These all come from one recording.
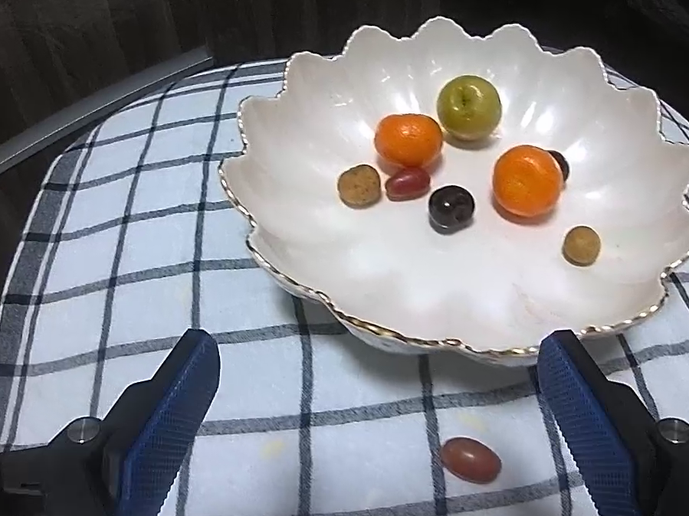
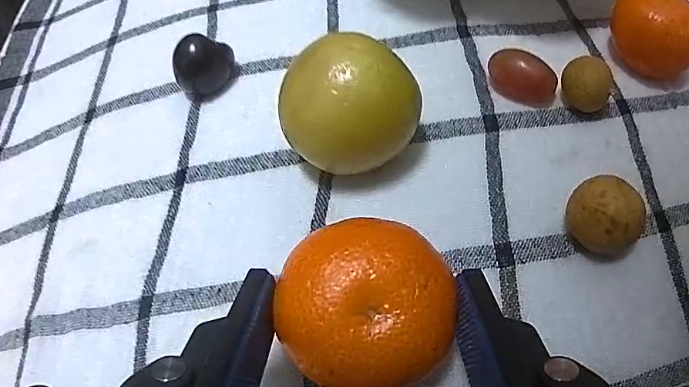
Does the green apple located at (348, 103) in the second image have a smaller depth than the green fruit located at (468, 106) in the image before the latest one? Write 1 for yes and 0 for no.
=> 1
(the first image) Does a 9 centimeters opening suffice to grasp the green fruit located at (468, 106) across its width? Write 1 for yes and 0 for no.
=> 1
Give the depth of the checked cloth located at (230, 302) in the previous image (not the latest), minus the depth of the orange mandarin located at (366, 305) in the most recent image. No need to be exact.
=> 17 centimeters
